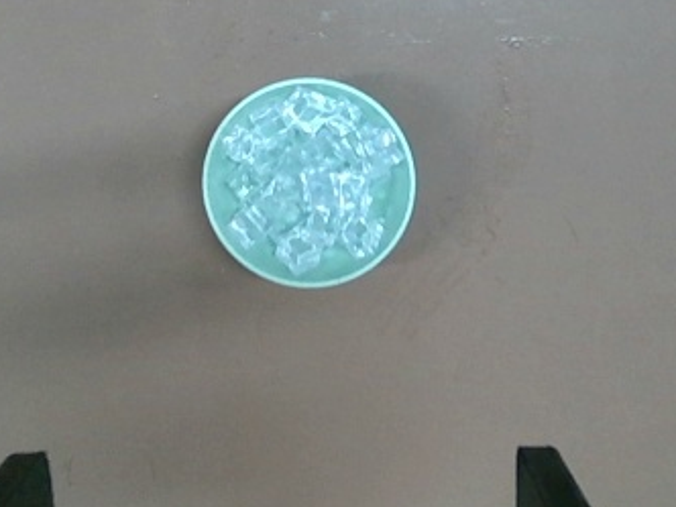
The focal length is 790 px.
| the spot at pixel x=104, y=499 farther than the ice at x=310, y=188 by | 11 cm |
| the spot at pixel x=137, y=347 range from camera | 58 cm |
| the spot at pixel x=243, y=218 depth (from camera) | 51 cm |
